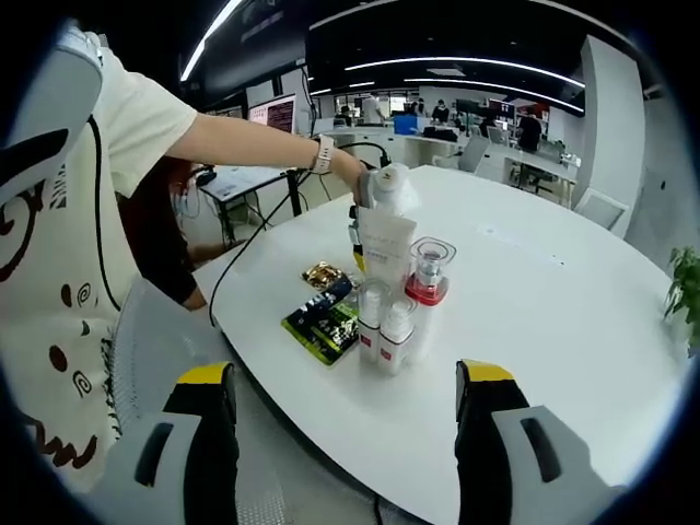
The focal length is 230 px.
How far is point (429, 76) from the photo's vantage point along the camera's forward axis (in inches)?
144.36

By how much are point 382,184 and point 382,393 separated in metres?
0.264

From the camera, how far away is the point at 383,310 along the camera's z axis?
0.218 metres

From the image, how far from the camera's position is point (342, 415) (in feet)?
0.745

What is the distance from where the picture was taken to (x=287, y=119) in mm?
593

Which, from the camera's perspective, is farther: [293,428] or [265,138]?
[265,138]

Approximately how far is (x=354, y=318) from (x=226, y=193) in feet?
1.610

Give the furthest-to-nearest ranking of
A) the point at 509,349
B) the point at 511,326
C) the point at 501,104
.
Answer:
the point at 501,104
the point at 511,326
the point at 509,349

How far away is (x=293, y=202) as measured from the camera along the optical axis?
0.901 m

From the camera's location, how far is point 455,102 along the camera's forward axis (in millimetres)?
3772

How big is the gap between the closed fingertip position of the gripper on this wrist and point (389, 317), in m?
0.089

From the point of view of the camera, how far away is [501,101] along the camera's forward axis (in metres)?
2.978

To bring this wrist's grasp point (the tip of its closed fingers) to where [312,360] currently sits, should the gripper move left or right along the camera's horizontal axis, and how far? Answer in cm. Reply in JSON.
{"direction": "left", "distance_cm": 5.8}

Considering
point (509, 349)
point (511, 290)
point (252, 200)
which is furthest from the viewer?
point (252, 200)

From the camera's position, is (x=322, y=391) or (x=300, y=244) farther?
(x=300, y=244)

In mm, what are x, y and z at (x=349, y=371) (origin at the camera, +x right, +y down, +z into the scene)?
(3, 140, 275)

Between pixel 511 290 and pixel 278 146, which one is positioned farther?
pixel 511 290

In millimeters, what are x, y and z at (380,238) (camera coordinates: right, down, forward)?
(32, -23, 220)

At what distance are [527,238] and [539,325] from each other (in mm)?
320

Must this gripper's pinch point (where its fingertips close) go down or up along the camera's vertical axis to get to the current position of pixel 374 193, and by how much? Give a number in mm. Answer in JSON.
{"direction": "up", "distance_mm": 152}

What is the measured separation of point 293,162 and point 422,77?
18.293 ft

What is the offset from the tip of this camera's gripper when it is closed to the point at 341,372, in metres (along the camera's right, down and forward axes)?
(-0.018, 0.086, 0.147)

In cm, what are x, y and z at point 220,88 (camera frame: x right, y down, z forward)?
(-46.3, -64.0, 56.7)

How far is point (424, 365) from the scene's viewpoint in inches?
10.61

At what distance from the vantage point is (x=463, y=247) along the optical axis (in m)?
0.477

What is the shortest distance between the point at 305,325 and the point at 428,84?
5.730m

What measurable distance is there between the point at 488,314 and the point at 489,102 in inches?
199.19
